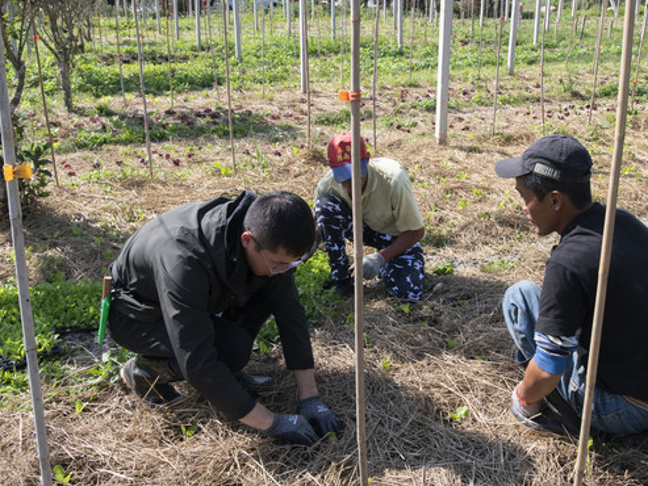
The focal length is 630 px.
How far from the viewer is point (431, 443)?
2603 mm

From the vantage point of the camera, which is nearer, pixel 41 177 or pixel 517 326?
pixel 517 326

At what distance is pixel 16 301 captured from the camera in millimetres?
3654

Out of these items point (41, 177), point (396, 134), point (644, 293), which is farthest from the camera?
point (396, 134)

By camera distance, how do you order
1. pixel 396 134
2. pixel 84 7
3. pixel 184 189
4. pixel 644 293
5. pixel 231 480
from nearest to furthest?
pixel 644 293, pixel 231 480, pixel 184 189, pixel 396 134, pixel 84 7

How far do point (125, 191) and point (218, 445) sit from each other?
3519 millimetres

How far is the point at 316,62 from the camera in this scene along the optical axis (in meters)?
13.7

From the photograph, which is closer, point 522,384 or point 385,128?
point 522,384

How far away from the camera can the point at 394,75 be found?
1184 cm

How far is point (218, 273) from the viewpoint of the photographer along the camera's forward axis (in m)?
2.44

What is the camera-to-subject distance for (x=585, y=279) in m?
2.06

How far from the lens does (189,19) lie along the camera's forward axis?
26058mm

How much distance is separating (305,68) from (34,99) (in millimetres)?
4118

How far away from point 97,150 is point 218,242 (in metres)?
5.19

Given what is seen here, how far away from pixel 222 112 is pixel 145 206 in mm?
3699

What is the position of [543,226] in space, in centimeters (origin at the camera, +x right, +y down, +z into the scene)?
(81, -6, 228)

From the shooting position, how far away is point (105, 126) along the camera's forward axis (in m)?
7.81

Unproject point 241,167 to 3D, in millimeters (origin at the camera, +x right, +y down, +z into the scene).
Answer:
(-823, -757, 6235)

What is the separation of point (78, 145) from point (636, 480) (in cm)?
653

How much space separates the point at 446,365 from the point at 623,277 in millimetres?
1193

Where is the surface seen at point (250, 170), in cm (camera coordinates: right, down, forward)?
(-73, -73, 625)

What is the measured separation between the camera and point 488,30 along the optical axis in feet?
66.2

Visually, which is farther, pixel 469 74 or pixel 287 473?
pixel 469 74
